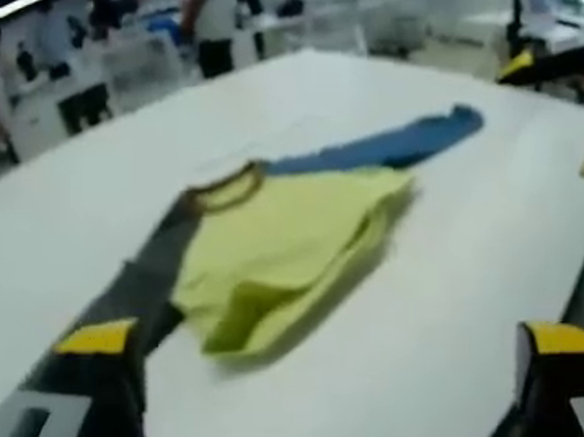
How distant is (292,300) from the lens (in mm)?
315

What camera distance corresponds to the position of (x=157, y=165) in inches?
25.55

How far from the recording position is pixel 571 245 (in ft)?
1.03

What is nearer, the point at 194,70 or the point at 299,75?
the point at 299,75

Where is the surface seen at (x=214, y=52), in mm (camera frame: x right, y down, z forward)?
(-499, -1001, 1928)

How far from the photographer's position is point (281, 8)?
274.3cm

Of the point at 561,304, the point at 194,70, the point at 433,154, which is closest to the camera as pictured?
the point at 561,304

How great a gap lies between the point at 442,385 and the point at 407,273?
0.13 metres

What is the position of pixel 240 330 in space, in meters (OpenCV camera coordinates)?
(-0.047, 0.099, 0.296)

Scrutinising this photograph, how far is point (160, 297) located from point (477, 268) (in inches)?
13.59

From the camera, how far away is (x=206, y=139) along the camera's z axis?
71.0cm

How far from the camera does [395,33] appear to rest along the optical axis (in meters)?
3.10

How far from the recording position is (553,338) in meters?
0.08

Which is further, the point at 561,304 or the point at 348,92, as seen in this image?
the point at 348,92

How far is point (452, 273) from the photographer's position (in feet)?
1.09

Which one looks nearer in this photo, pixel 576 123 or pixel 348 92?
pixel 576 123

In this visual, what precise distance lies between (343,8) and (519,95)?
2.27m

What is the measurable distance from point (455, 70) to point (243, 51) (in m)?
2.01

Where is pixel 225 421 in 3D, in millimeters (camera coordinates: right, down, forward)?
(-59, 170, 251)

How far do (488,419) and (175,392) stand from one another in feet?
0.87

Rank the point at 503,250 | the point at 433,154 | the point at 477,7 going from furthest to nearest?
the point at 477,7
the point at 433,154
the point at 503,250

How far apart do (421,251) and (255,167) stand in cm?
29.7

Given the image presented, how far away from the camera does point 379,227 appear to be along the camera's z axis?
0.38m
